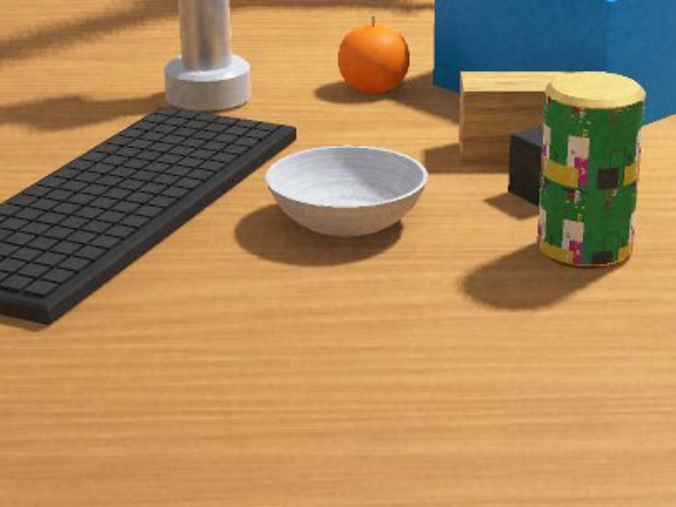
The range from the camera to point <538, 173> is one hundred eight centimetres.
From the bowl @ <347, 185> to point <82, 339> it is twenty-seven centimetres.
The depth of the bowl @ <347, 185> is one hundred ten centimetres.
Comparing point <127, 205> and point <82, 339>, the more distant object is point <127, 205>.
